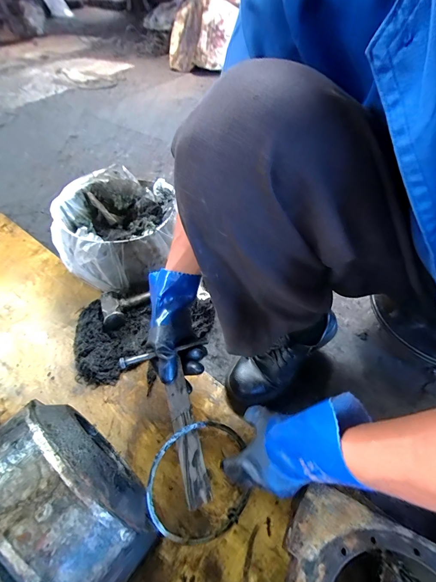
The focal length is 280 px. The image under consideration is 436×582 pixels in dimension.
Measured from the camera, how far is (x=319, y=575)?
0.328 metres

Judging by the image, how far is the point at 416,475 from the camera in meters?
0.213

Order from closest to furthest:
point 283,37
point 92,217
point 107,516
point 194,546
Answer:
point 283,37 → point 107,516 → point 194,546 → point 92,217

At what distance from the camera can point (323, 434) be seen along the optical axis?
301 millimetres

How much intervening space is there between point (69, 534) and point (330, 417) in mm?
280

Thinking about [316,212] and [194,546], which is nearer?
[316,212]

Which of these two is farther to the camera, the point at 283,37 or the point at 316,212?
the point at 283,37

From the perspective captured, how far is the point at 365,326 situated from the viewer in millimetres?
680

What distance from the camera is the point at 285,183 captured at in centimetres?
16.3

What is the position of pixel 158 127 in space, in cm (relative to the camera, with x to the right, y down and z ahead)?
(-35.4, -97.3, 165.7)

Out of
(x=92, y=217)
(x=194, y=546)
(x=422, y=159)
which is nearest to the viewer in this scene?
(x=422, y=159)

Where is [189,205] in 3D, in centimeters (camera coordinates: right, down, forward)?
(-2.0, -5.9, 19.3)

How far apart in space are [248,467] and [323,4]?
492 millimetres

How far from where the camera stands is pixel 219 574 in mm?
405

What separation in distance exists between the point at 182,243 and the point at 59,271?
1.896 feet

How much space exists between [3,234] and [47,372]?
67.2 cm

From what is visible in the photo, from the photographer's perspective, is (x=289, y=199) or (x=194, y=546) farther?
(x=194, y=546)

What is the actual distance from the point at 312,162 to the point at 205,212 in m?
0.072

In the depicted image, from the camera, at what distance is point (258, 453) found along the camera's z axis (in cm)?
37.1

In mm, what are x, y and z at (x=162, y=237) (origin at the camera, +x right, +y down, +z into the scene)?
(-130, -127, 654)

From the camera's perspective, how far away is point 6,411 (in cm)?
56.6

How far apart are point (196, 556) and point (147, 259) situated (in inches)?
22.11

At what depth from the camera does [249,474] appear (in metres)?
0.381
